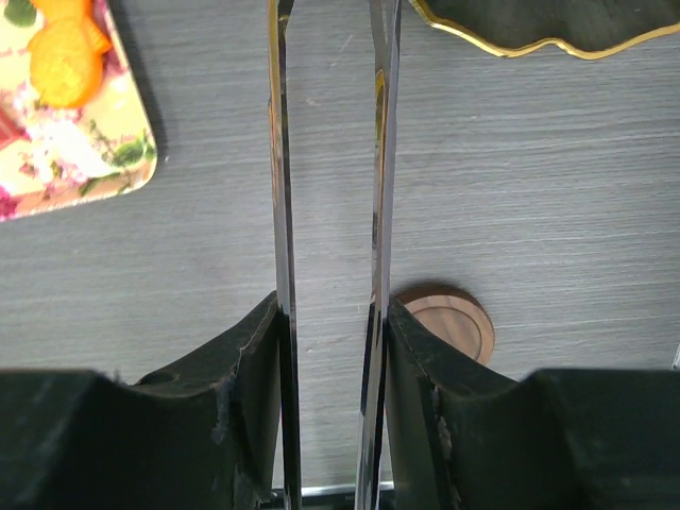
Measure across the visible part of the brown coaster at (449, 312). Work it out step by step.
Physical size ≈ 7.3 cm
Edge pixels: (410, 289), (493, 341)
Size in the image = √((493 - 410)² + (341 - 289)²) = 98 px
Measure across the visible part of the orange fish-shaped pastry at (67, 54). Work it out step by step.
Physical size ≈ 3.5 cm
Edge pixels: (31, 54), (103, 54)
Size in the image = 103 - 31 = 72 px
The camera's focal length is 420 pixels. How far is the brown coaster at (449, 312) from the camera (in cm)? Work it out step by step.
Depth = focal length · physical size / size in the image = 420 · 7.3 / 98 = 31.3 cm
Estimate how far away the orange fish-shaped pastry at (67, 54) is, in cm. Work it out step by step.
Depth = focal length · physical size / size in the image = 420 · 3.5 / 72 = 20.4 cm
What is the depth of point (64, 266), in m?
0.276
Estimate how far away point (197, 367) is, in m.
0.082
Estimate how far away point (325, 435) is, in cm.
34.3
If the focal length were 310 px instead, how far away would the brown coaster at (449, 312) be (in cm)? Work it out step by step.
Depth = focal length · physical size / size in the image = 310 · 7.3 / 98 = 23.1 cm
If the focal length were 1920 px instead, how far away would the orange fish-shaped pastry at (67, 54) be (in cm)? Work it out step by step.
Depth = focal length · physical size / size in the image = 1920 · 3.5 / 72 = 93.3 cm
